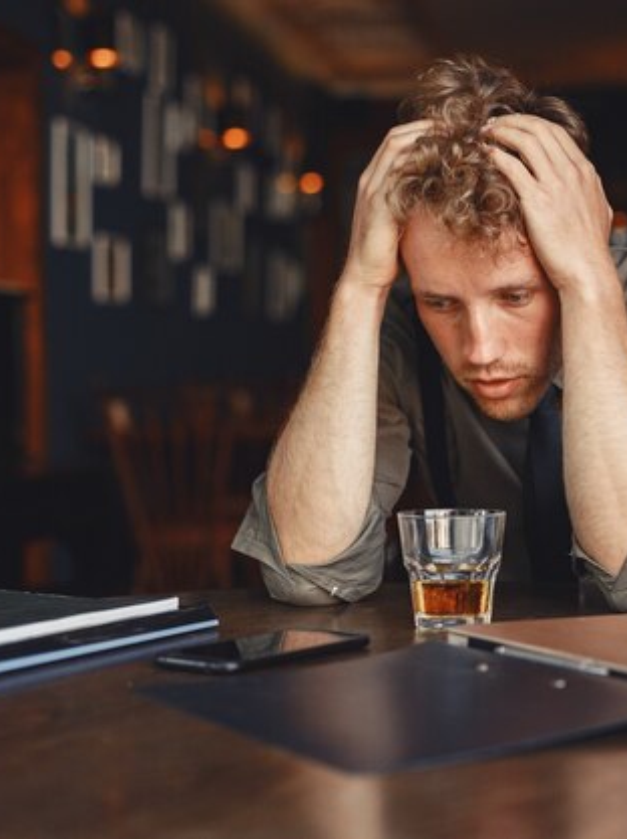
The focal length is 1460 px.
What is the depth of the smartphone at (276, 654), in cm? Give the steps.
Opposite edges: (163, 667), (364, 634)
Actual size across the view ≈ 16.3 cm
Size in pixels = √((364 − 163)² + (667 − 634)²) = 204 px
Distance from the camera = focal length × actual size ÷ size in pixels = 1460 × 16.3 ÷ 204 = 116.7 cm
